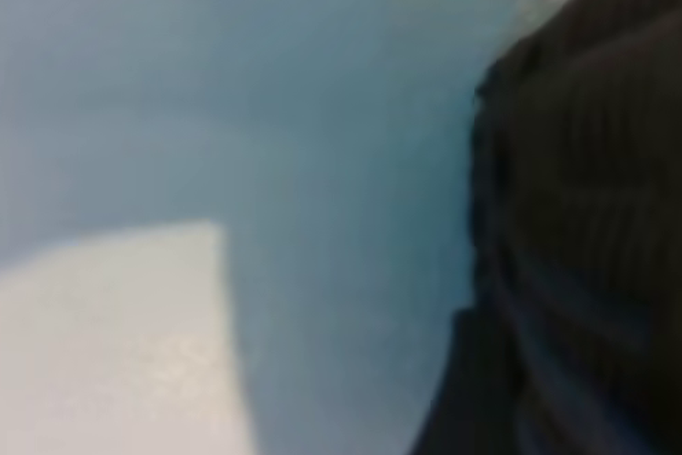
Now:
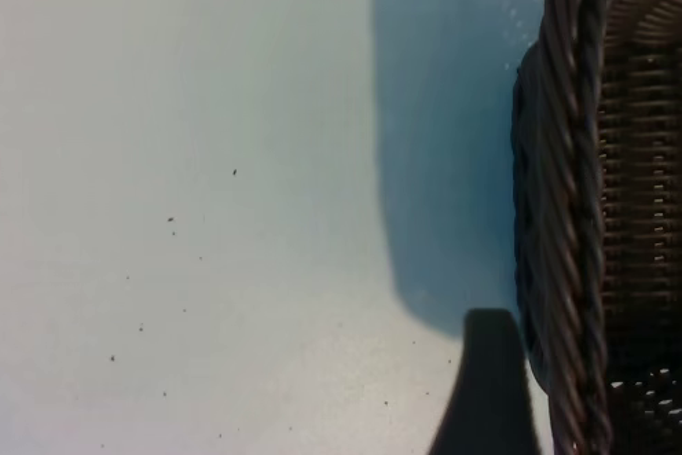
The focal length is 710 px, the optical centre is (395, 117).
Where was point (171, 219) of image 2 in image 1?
out of view
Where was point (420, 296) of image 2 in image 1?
out of view
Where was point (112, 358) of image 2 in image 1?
out of view
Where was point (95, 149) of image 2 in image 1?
out of view
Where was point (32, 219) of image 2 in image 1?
out of view
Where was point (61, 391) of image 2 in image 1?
out of view
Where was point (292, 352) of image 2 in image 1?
out of view
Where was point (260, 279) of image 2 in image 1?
out of view
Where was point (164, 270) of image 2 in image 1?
out of view
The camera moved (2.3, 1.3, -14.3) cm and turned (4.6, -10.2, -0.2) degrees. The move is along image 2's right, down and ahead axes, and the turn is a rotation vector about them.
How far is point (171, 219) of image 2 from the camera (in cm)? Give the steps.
Match in image 1: out of view, so can't triangulate
Estimated depth ~ 22.2 cm
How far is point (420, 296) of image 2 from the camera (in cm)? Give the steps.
Match in image 1: out of view, so can't triangulate
Estimated depth ~ 24.7 cm
